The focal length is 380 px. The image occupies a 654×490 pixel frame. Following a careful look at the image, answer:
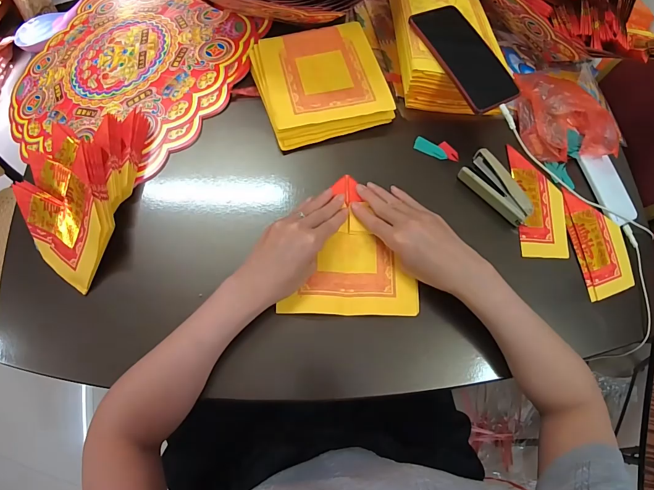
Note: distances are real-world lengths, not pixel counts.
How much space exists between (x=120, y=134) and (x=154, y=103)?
0.085 meters

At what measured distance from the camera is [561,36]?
0.452m

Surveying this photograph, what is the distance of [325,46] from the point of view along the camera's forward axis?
50.2 cm

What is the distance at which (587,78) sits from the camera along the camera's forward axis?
56.0 cm

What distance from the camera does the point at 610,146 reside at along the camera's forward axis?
44.7 centimetres

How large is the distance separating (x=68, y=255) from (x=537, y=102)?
0.702 m

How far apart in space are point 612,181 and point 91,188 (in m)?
0.732

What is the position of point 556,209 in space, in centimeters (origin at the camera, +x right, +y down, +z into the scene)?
(32.1, -4.3, 46.2)

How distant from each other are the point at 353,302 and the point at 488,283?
0.147 m

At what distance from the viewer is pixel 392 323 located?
1.369ft

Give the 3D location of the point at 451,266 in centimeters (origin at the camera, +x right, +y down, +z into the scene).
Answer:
(12.8, 2.3, 38.0)

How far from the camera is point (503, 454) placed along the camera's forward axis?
0.957 m

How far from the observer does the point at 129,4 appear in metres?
0.555

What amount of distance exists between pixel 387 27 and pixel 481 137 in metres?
0.247

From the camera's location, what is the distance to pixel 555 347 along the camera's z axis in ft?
1.100

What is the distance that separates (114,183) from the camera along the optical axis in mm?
409

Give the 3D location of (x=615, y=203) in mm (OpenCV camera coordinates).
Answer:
(444, -52, 460)

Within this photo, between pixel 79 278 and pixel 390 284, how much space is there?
0.378 meters
